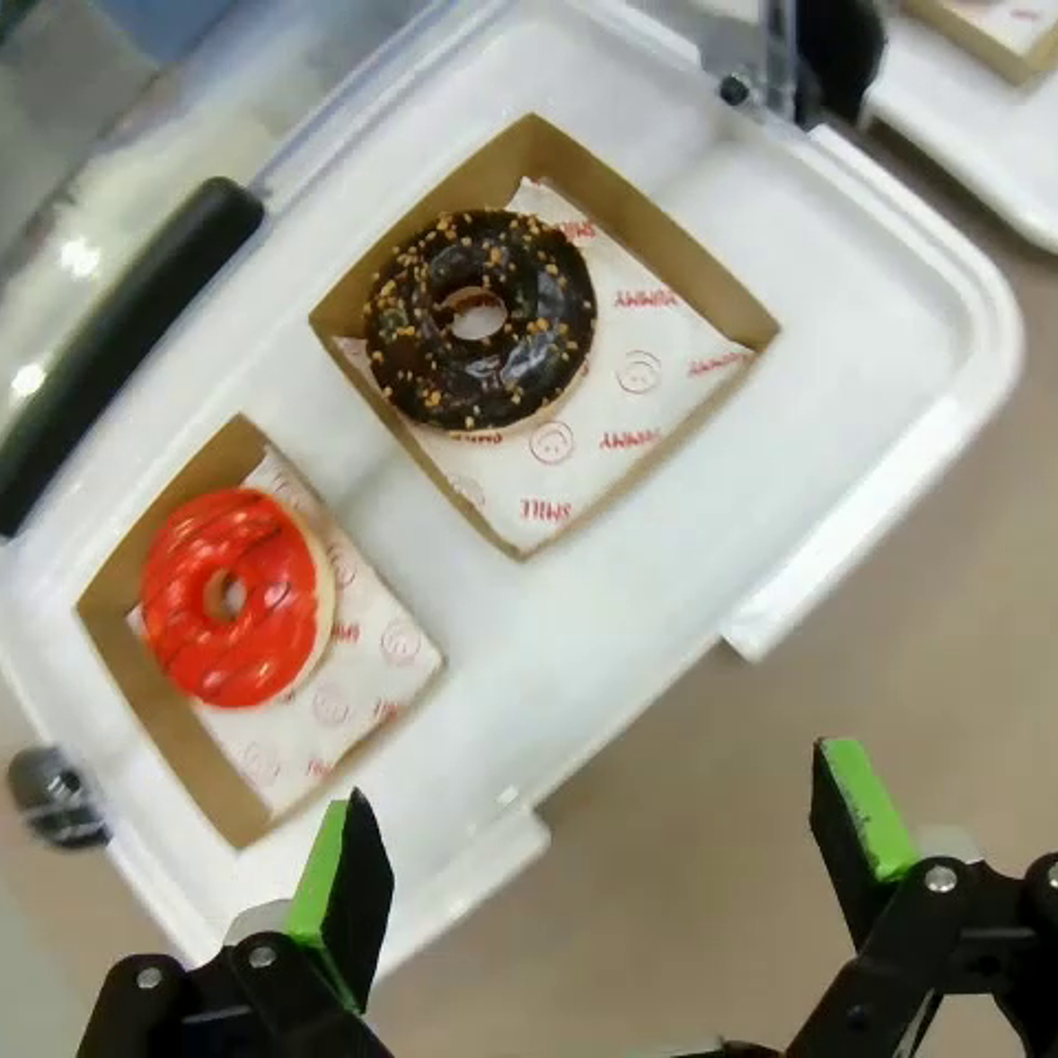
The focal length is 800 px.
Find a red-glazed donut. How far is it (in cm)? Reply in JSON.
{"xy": [234, 538], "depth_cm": 31.0}
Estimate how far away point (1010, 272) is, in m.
0.283
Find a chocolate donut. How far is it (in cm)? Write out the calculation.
Pixel: (448, 380)
Endpoints: (366, 332), (594, 307)
Apparent size = sqrt((594 - 366)^2 + (332 - 307)^2) = 229 px
Real size ≈ 8.9 cm
Depth = focal length * real size / apparent size = 800 * 8.9 / 229 = 31.1 cm
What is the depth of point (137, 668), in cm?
33.5
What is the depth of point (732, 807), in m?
0.296
